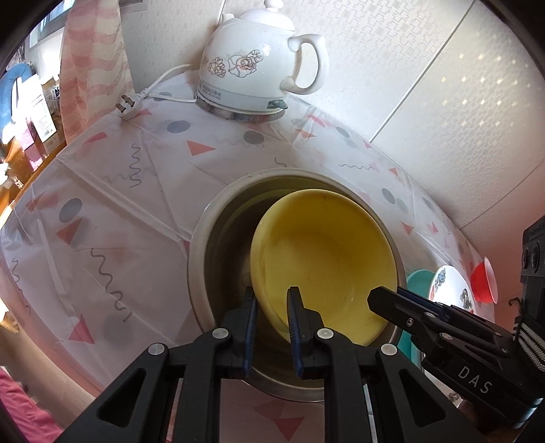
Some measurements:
1. Distance from camera: which is greater, point (117, 368) or point (190, 408)?
point (117, 368)
2. Find the distance between point (241, 401) and point (142, 88). I need it in cm.
69.7 cm
3. So how far away from us is point (371, 302) in this picture in cm?
13.1 cm
4. What's the depth of point (241, 401) in this frame in cm?
12.5 cm
5. Which is more close to camera, point (102, 291) or point (142, 88)?
point (102, 291)
6. So how far is point (371, 302) from point (117, 368) in cm?
19.6 cm
7. What is the direct line distance between point (263, 165) and point (190, 408) in cm?
23.6 cm
